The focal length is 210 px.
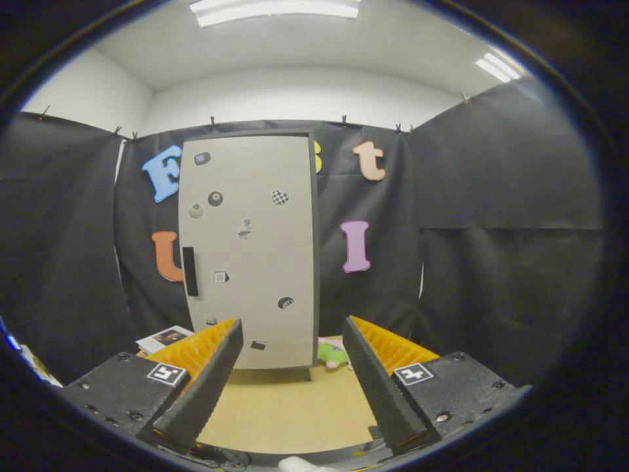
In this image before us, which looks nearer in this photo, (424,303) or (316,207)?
(316,207)

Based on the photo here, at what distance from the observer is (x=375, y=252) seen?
1177mm

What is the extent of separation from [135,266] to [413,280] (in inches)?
66.42

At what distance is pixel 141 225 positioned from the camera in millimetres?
971

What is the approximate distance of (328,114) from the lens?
1182 millimetres

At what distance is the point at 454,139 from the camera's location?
0.910m

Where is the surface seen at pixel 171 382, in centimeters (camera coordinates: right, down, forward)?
(-5.8, 7.1, 5.4)

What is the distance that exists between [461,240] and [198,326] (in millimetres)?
1278

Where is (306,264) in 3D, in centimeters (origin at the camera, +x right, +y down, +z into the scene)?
(-2.2, 8.9, 58.2)

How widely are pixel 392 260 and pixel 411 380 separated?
1201mm

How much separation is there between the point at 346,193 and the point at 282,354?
928mm

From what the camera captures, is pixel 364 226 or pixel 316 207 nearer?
pixel 316 207

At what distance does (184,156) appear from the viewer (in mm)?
516

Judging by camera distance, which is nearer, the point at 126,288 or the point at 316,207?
the point at 316,207

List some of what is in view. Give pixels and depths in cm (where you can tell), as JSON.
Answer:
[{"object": "shoe cabinet", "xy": [250, 249], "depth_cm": 55.5}, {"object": "dark vertical handle", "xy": [189, 271], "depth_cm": 51.8}, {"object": "booklet", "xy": [162, 339]}, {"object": "wooden table", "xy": [283, 406]}]

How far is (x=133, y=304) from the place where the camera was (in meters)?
0.921

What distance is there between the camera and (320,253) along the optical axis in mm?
1099

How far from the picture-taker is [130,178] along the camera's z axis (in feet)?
3.073
